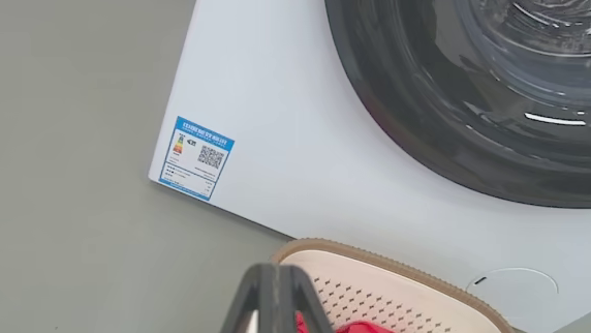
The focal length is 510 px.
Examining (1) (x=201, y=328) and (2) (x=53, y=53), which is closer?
(1) (x=201, y=328)

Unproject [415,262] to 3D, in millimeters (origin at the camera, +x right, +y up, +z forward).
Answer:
(156, -125, 653)

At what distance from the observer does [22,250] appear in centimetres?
53.2

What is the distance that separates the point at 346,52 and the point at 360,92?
42mm

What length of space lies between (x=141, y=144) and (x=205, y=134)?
0.165 meters

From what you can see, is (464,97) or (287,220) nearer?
(464,97)

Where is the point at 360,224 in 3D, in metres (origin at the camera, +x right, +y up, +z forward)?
(0.079, -0.073, 0.628)

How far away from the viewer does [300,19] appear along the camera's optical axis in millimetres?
461

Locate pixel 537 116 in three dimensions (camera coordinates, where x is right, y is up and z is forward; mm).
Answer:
(227, 47, 482)

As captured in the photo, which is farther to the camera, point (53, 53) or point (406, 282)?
point (53, 53)

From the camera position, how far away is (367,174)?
569 millimetres

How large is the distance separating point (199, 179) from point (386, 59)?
285 millimetres

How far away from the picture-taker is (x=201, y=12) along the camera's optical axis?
0.480 m

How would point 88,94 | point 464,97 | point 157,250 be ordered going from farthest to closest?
point 88,94
point 157,250
point 464,97

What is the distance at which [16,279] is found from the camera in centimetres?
50.9

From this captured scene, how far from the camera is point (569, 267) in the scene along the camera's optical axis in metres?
0.608

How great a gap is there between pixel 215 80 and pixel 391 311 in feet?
1.049

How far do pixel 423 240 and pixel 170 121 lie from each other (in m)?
0.335

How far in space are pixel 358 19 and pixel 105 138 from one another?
0.407 m

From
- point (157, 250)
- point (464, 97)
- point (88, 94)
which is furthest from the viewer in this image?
point (88, 94)

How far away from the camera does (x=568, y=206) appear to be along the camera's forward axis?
1.710ft

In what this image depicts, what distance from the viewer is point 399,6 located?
0.431 m

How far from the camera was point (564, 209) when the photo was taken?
1.791ft
